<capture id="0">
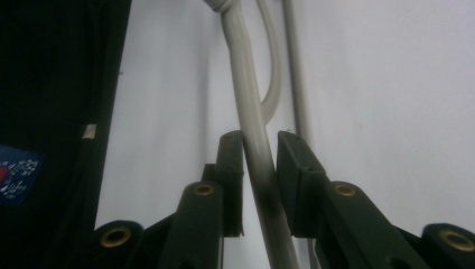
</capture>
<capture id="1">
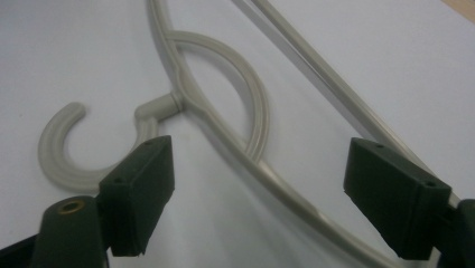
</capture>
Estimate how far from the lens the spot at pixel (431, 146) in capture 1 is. Approximately 6.5in
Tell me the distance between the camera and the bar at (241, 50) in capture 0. Approximately 3.6in
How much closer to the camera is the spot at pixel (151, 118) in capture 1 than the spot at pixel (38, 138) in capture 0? 2.7in
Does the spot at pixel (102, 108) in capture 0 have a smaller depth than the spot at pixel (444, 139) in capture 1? No
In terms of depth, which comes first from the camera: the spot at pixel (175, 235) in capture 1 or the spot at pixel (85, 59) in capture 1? The spot at pixel (175, 235) in capture 1
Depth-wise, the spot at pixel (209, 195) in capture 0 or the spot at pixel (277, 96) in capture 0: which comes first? The spot at pixel (209, 195) in capture 0
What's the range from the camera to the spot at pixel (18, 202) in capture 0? Approximately 7.6in
